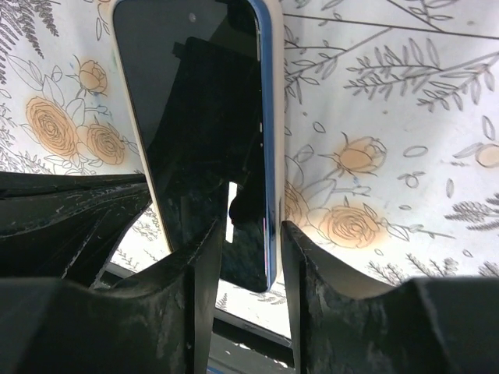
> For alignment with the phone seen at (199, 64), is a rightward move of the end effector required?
no
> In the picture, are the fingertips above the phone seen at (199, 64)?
no
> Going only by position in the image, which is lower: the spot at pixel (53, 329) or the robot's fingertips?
the spot at pixel (53, 329)
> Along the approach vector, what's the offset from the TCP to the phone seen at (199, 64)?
3.4 cm
